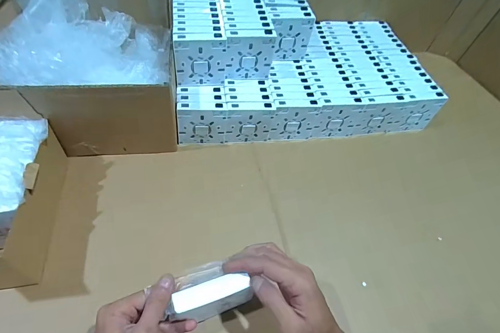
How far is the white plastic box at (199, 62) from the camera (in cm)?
48.3
